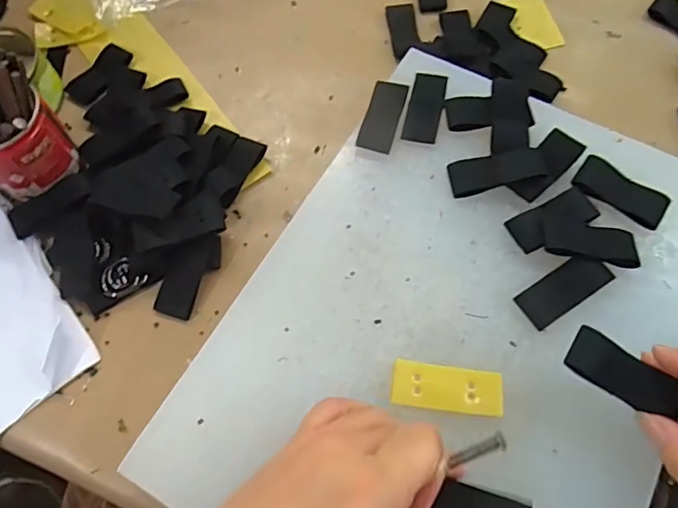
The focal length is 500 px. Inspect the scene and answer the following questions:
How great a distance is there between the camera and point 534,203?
1.106 ft

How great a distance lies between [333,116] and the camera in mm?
418

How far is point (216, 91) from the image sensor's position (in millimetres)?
431

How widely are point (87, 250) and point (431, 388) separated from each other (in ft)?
0.834

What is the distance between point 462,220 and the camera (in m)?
0.336

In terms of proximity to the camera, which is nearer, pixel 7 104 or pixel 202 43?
pixel 7 104

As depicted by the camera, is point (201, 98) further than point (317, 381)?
Yes

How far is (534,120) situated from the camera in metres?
0.361

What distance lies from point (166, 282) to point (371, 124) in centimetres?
18.4

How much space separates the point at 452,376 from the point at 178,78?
33.3 centimetres

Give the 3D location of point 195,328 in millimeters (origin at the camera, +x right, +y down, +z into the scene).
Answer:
(-99, 52, 346)

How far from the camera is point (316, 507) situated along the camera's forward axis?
0.659ft

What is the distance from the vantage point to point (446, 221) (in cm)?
33.5

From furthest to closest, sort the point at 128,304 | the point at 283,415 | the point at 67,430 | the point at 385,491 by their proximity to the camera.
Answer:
1. the point at 128,304
2. the point at 67,430
3. the point at 283,415
4. the point at 385,491

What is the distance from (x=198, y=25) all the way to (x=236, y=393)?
13.65 inches

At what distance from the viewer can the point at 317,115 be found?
16.49 inches

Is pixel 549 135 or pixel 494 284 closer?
pixel 494 284

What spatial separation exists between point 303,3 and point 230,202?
0.748 ft

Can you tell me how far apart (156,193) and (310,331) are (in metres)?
0.150

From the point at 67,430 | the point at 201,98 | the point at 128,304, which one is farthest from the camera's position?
the point at 201,98

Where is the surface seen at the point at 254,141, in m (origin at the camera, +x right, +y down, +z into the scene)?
(-0.068, -0.092, 0.405)

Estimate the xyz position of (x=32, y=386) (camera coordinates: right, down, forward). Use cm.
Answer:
(-19.7, 8.5, 31.8)

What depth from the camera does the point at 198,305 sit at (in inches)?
13.79
